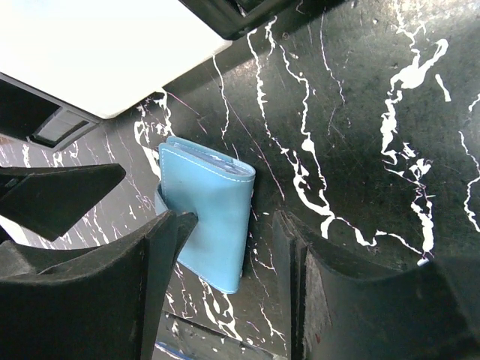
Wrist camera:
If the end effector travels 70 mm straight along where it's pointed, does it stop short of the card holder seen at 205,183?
nope

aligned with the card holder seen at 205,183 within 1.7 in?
yep

